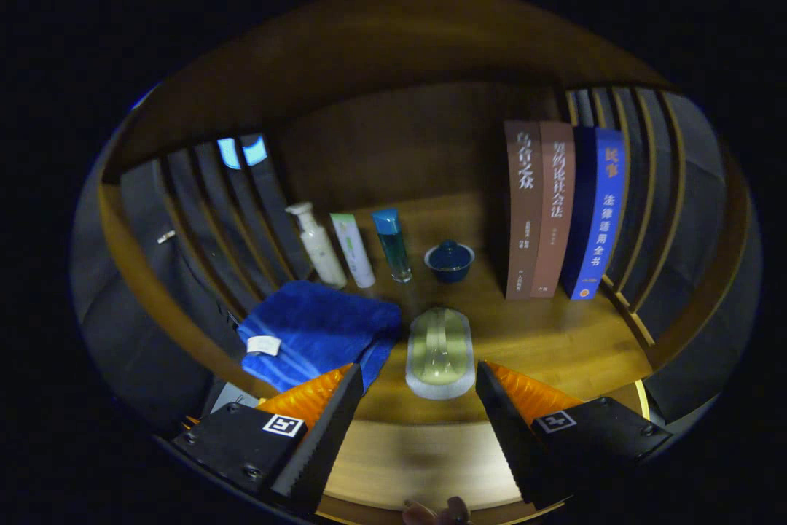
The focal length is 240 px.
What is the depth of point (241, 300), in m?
0.26
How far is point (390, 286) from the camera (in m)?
0.39
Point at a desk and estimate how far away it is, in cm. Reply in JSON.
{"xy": [567, 343], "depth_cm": 23.8}
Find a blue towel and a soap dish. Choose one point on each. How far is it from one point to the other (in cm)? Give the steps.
Blue towel: pixel (318, 332), depth ≈ 24.1 cm
Soap dish: pixel (439, 354), depth ≈ 20.9 cm
Gap in the image plane ≈ 13.1 cm
Depth gap = 24.1 - 20.9 = 3.2 cm
Distance = √(gap in the image plane² + depth gap²) = √(13.1² + 3.2²) = 13.5 cm
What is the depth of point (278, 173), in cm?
34.4
